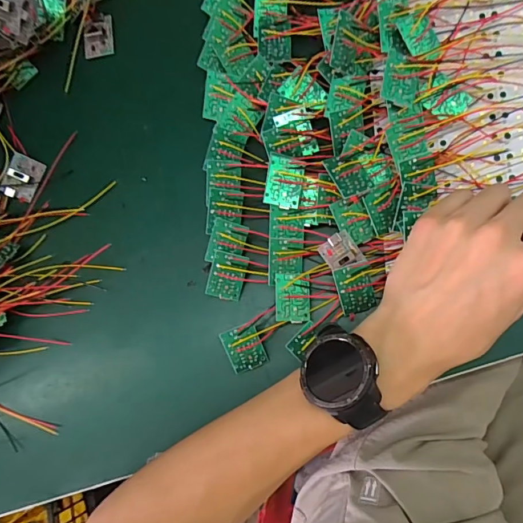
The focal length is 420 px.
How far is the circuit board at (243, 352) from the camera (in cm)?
31.3
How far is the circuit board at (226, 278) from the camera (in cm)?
32.2
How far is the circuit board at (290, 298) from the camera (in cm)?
31.1
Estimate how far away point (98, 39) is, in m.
0.36
